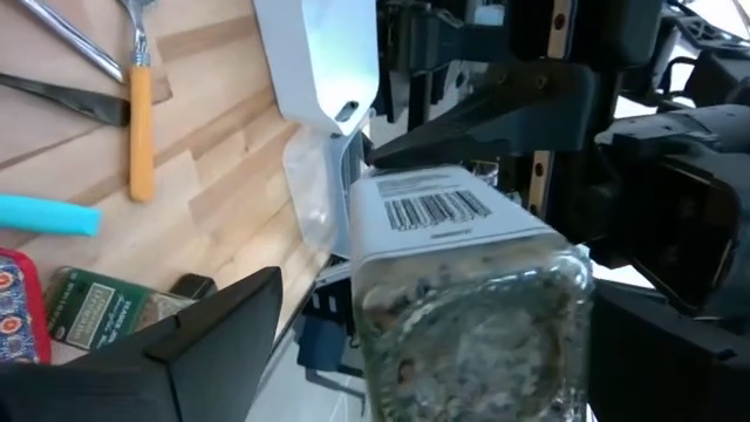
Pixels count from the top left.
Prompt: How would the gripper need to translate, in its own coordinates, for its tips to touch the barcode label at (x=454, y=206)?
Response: 0.009 m right, then 0.025 m up, then 0.006 m back.

